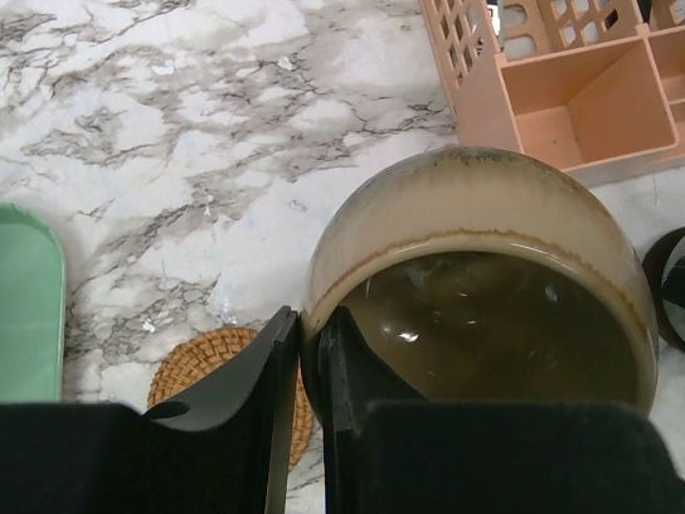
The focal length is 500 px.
In the real scene, the spot at (526, 393) and the spot at (566, 271) are separated by 3.1 in, point to point.
Relative to the spot at (526, 393), the spot at (124, 378) is further back by 6.0 in.
The range from the camera to the spot at (476, 504) is 1.2 in.
From where the picture was taken, the spot at (441, 367) is about 7.1 in away.
